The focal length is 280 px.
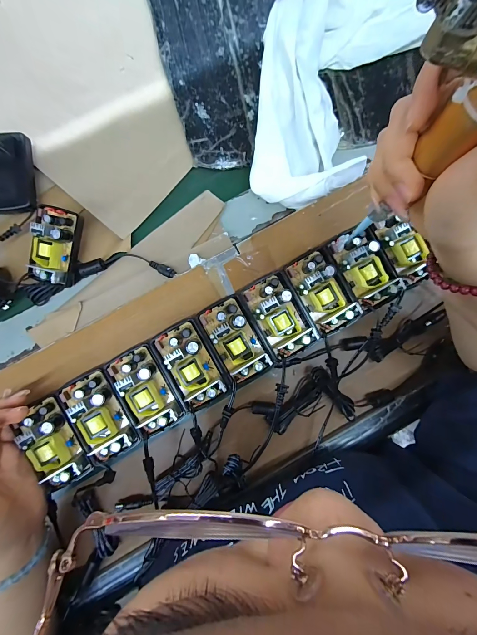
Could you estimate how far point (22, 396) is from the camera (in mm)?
241

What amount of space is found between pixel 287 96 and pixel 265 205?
0.367 feet

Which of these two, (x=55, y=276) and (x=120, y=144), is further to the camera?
(x=120, y=144)

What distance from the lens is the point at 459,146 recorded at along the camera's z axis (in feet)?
0.412

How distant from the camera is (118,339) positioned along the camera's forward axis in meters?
0.280

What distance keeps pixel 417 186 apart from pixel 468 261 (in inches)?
2.08

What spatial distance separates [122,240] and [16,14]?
0.922 ft

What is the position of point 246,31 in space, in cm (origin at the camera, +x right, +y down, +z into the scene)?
(0.9, -33.7, 33.1)

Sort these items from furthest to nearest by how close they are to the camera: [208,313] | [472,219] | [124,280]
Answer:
1. [124,280]
2. [208,313]
3. [472,219]

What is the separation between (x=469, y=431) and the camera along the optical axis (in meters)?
0.230

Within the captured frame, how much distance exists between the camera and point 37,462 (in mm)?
251

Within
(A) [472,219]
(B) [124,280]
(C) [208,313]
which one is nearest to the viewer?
(A) [472,219]

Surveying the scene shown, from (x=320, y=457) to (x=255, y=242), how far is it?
251mm

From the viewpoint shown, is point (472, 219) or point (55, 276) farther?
point (55, 276)

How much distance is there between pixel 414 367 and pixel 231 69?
1.372 ft

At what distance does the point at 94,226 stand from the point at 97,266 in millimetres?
51

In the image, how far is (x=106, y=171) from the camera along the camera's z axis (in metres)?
0.326

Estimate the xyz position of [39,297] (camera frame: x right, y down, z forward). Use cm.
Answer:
(-22.6, -2.2, 32.0)

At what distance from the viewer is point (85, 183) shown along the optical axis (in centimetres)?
32.2

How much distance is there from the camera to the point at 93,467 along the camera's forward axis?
261 mm

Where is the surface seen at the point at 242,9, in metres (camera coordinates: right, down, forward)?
(0.005, -0.362, 0.330)

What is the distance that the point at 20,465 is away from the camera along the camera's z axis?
25.1 cm
